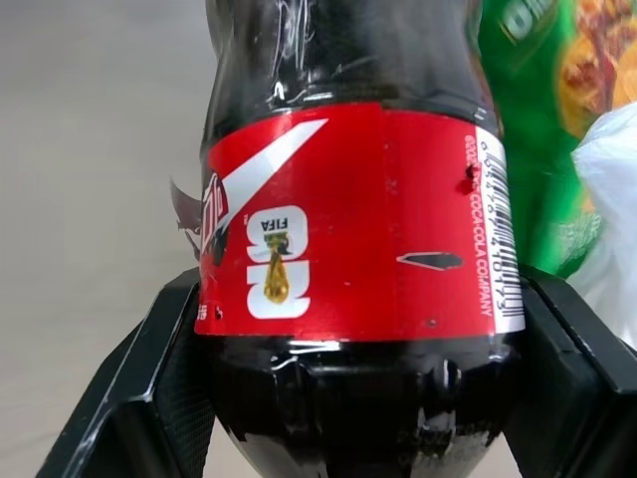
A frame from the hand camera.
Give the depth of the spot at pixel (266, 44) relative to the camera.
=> 64 mm
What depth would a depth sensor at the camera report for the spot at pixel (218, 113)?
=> 68 mm
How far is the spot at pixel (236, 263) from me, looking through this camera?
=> 61 mm
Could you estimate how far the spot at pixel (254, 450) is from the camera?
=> 63 mm
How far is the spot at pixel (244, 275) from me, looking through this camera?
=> 60 mm
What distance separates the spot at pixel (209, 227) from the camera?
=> 66 mm
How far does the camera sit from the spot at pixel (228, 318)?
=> 60 mm
